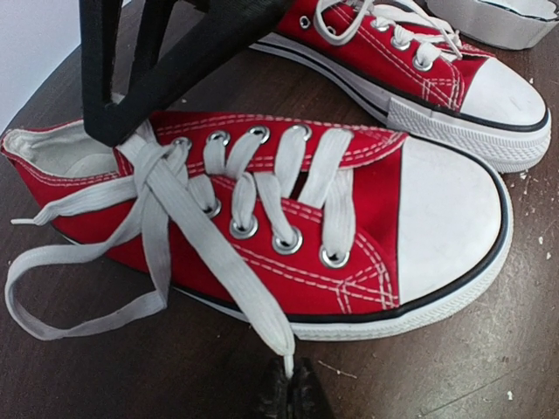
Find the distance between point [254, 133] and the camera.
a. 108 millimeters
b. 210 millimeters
a
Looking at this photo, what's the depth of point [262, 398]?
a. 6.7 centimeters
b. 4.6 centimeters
a
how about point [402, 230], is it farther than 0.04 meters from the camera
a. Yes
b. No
a
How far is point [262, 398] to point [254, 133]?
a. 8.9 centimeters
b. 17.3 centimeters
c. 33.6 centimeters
a
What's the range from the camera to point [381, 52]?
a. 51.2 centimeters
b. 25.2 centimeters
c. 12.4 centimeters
c
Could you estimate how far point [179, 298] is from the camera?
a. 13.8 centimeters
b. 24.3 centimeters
a
